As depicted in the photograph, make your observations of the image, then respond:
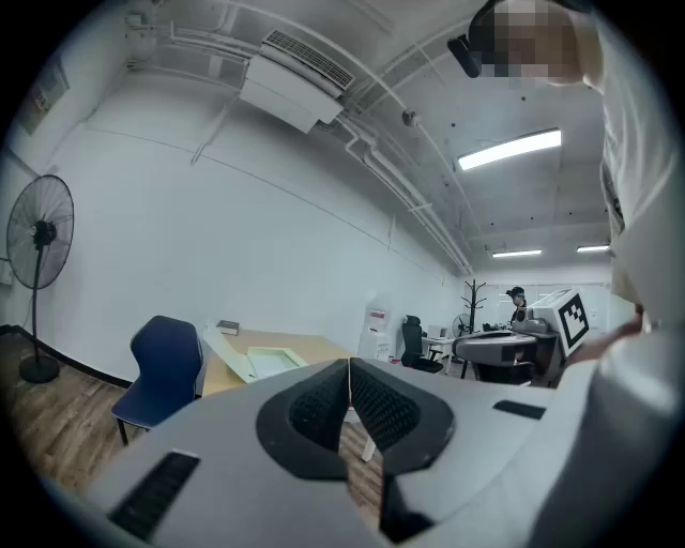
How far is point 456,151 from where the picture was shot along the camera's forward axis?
6.269ft

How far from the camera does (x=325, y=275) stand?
1767 mm

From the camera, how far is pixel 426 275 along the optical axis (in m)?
3.36

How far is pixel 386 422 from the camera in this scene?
0.07m

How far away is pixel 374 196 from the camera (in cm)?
235.7

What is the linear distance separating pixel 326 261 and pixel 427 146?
255.9 centimetres

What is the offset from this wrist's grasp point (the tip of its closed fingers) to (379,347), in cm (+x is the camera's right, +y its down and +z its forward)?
(40.8, 81.9, 174.2)

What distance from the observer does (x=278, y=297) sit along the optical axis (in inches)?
56.43

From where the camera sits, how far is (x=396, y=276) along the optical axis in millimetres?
2608

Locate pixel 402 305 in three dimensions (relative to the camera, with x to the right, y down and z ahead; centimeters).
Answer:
(100.8, 51.8, 270.8)

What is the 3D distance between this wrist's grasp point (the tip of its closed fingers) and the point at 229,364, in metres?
0.59

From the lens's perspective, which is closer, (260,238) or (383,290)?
(260,238)

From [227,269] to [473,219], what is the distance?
5.28 m

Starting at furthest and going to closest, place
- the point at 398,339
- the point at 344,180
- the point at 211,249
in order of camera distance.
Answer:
the point at 398,339
the point at 344,180
the point at 211,249

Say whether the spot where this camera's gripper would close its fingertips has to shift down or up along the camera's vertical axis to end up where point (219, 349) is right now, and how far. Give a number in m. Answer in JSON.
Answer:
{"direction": "down", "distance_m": 0.211}

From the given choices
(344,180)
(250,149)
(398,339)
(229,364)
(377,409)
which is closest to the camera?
(377,409)

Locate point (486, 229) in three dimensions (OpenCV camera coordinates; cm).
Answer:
(418.3, -138.4, 378.4)

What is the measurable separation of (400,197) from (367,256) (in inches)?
40.48

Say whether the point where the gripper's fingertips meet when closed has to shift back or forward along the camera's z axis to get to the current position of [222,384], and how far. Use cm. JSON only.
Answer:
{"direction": "forward", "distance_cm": 31.1}

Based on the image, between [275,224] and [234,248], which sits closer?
[234,248]

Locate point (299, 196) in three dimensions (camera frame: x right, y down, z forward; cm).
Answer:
(-49.4, -85.5, 158.7)

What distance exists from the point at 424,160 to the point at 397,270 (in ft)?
6.85

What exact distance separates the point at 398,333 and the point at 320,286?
1724mm

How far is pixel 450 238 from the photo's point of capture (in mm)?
2886

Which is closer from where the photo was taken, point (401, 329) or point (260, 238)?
point (260, 238)

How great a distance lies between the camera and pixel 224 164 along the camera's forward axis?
1.10 meters

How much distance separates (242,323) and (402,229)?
9.255 ft
